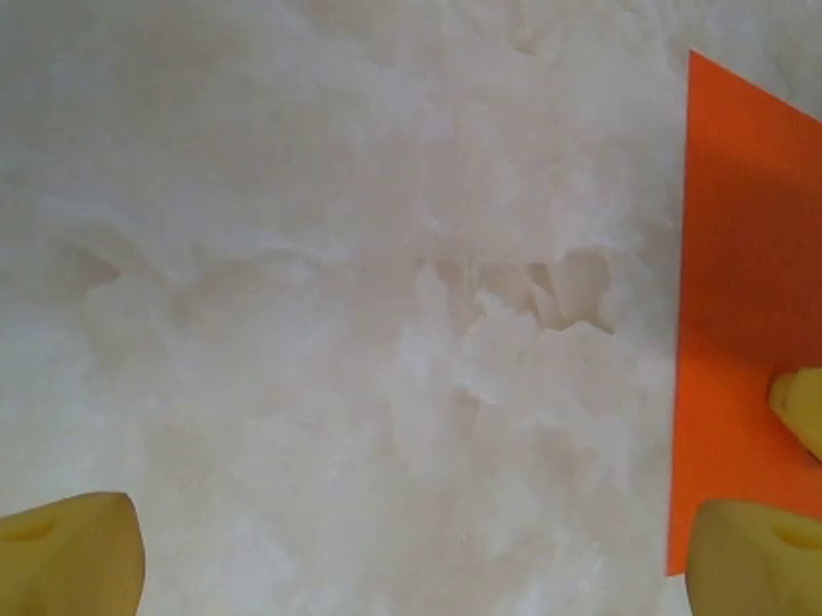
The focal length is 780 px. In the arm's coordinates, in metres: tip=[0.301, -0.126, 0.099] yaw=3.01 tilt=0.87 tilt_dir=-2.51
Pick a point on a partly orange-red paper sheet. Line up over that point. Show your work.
Partly orange-red paper sheet: pixel (785, 199)
Going straight down, the gripper lands at: (142, 450)
Offset right in the image: about 0.278 m
Offset up in the image: about 0.083 m
Image right, in the arm's axes = (cos(yaw), sin(yaw)) = (cos(3.01), sin(3.01)) = (-0.991, 0.131)
Image up, in the arm's axes = (-sin(yaw), cos(yaw)) = (-0.131, -0.991)
Move = offset right * image right + offset up * image up = 0.278 * (-0.991, 0.131) + 0.083 * (-0.131, -0.991) = (-0.286, -0.046) m
New position = tip + move = (0.301, -0.126) + (-0.286, -0.046) = (0.015, -0.172) m
Length of the move = sqrt((-0.286)^2 + (-0.046)^2) = 0.290 m
Already lined up (within 0.02 m)? 0.290 >= 0.02, so no
